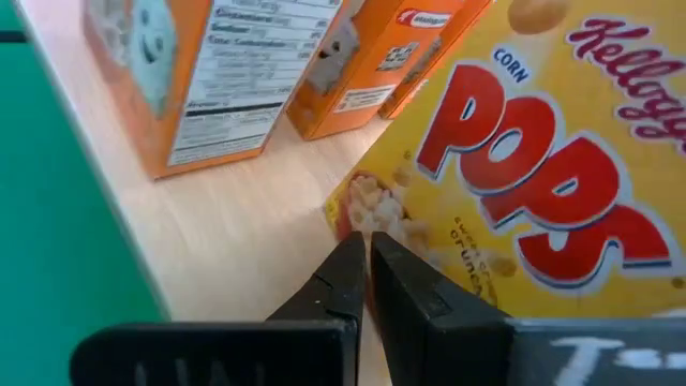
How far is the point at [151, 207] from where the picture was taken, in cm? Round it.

The camera is separated from the point at [151, 207] by 11 centimeters.

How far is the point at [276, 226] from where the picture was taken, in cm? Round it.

The camera is separated from the point at [276, 226] by 13 centimeters.

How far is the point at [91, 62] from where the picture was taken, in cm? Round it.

The camera is separated from the point at [91, 62] by 13 centimeters.

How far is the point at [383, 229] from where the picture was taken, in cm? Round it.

The camera is separated from the point at [383, 229] by 12 centimeters.

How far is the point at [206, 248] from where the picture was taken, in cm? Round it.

The camera is separated from the point at [206, 248] by 12 centimeters.

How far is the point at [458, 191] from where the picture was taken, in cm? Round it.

The camera is separated from the point at [458, 191] by 10 centimeters.

